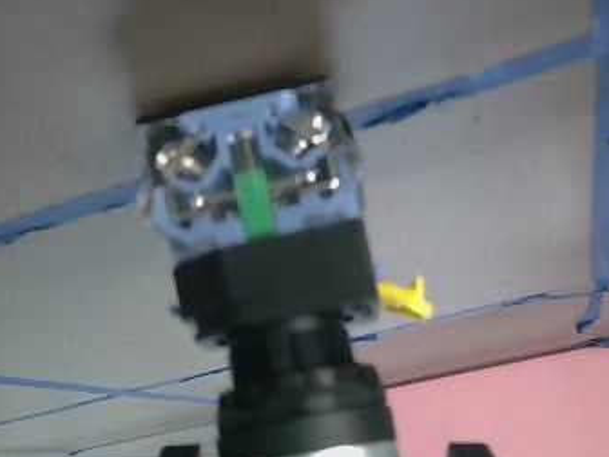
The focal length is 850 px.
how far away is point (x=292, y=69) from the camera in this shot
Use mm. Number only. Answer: 155
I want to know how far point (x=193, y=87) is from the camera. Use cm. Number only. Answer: 15.5
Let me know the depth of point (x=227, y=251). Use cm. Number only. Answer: 13.5
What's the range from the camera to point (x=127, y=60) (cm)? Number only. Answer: 14.2
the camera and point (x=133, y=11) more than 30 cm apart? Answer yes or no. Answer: No
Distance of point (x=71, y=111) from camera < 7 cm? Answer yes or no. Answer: No
